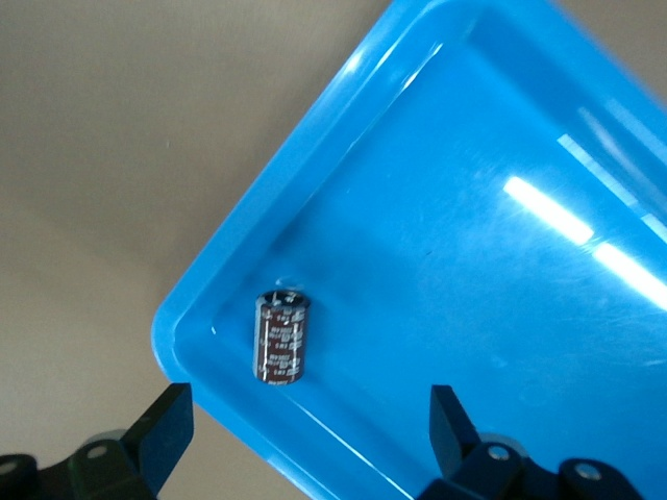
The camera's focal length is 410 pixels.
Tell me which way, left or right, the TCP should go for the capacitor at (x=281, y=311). left
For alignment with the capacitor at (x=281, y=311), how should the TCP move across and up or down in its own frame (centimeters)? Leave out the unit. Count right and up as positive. [-1.8, 2.8]
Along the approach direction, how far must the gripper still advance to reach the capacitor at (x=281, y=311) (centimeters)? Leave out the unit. 4.9
